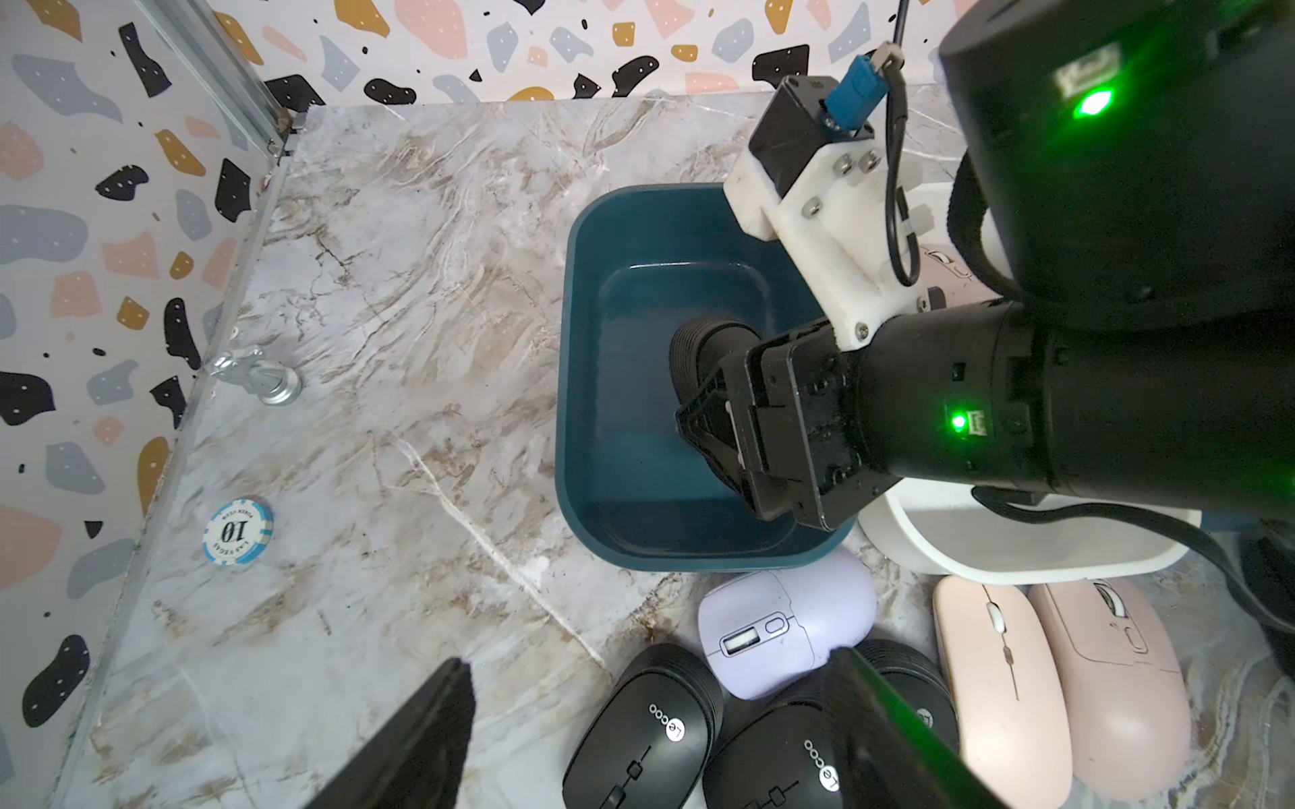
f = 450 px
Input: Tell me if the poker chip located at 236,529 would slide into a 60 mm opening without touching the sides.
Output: yep
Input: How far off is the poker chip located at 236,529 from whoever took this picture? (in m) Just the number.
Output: 0.296
